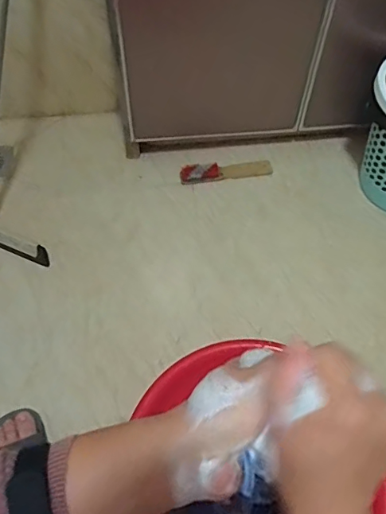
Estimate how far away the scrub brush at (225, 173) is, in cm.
113.5
